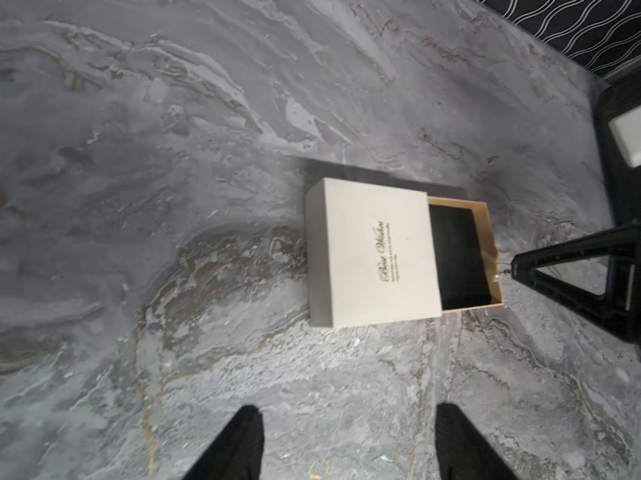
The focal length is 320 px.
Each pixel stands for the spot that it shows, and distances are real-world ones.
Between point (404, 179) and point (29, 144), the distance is 25 cm.
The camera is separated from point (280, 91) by 26 cm.
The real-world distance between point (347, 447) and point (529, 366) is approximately 22 cm.
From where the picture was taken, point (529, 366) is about 31 cm away.
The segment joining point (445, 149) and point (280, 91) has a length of 18 cm.
